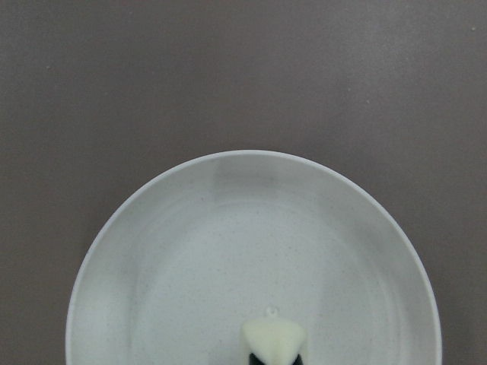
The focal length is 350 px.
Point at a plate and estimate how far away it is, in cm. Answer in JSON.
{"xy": [236, 233], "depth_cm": 21.4}
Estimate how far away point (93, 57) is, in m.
0.247
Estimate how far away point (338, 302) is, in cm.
20.4
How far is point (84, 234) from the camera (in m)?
0.225
